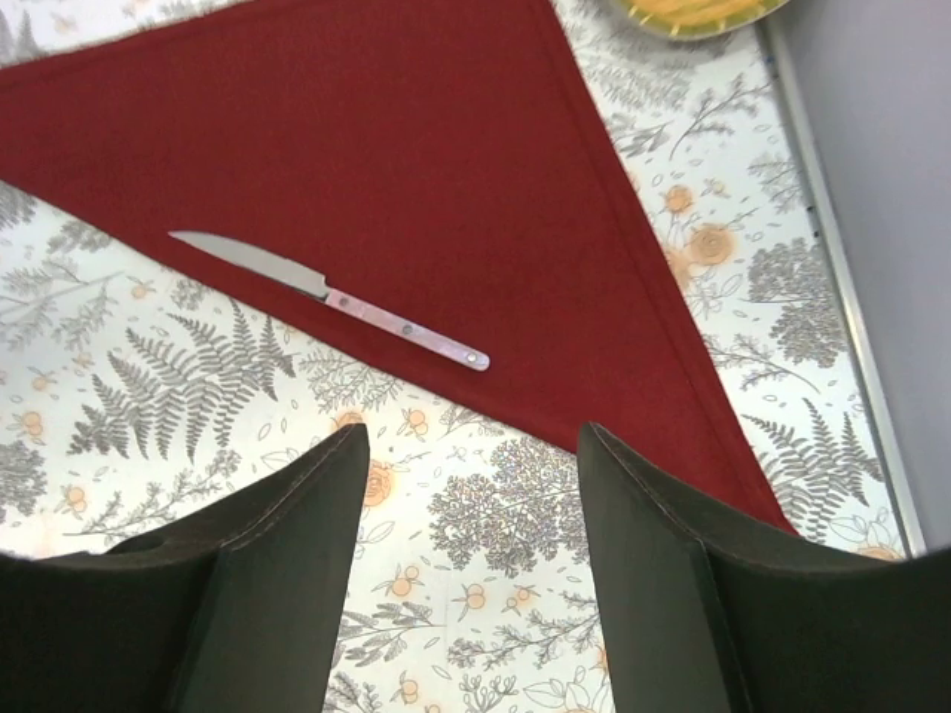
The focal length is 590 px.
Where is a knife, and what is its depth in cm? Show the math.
Location: (239, 253)
Edges: (189, 230), (489, 361)
Size in pixels = sqrt((489 - 189)^2 + (361 - 230)^2) = 327 px
Actual size ≈ 22.5 cm
Depth = focal length * actual size / size in pixels = 590 * 22.5 / 327 = 40.6 cm
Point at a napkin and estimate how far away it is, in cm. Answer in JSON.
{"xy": [418, 149], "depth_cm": 40.9}
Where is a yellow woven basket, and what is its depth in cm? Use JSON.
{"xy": [694, 28], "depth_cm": 38.8}
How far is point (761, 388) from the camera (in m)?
0.39
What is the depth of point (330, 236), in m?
0.40
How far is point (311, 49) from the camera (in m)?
0.42
